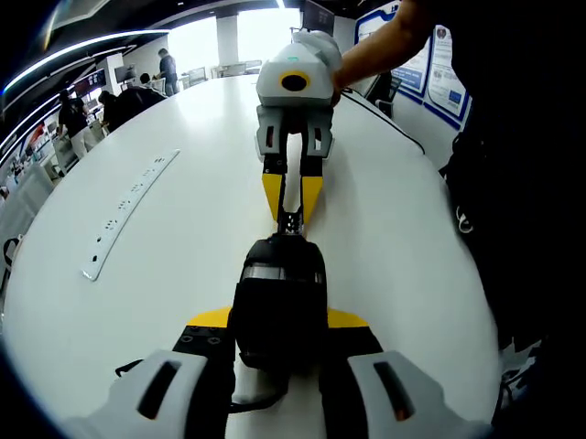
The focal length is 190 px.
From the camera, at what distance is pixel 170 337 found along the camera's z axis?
12.5 centimetres

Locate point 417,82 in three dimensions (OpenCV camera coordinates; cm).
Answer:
(160.6, -172.6, 150.0)

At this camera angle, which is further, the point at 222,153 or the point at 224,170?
the point at 222,153

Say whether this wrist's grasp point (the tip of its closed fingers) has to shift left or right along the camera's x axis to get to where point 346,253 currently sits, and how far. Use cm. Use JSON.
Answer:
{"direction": "right", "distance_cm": 5.8}

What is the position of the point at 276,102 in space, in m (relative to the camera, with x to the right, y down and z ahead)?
(-0.011, -0.126, 0.176)

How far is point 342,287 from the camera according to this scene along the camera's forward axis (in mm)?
168

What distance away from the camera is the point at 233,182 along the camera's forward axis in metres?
0.263

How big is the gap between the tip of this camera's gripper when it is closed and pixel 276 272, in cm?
4.7

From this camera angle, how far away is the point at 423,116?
1530 mm

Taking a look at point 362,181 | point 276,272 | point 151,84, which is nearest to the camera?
point 276,272

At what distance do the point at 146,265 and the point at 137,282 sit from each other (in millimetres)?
22

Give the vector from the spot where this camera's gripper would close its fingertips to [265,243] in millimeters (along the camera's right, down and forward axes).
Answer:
(-15, -47, -15)

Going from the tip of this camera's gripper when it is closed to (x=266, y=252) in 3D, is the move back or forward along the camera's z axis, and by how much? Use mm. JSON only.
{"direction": "back", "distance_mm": 22}

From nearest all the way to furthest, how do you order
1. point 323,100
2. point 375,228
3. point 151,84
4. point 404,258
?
point 323,100
point 404,258
point 375,228
point 151,84

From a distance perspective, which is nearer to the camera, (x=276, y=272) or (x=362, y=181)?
(x=276, y=272)

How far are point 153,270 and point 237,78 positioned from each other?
1.611 meters

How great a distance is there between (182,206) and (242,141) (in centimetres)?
19.1

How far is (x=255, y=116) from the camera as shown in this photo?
45.7 cm

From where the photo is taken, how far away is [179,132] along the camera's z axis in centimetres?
40.8

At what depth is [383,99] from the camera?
166.5 cm

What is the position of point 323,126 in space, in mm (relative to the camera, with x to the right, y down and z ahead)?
(39, -104, 189)

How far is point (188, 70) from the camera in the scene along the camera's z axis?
3349mm

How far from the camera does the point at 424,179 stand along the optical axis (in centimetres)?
30.1

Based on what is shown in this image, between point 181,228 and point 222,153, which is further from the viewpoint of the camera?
point 222,153

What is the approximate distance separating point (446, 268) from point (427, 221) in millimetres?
78

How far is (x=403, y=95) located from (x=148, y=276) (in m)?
2.843

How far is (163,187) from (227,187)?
113 millimetres
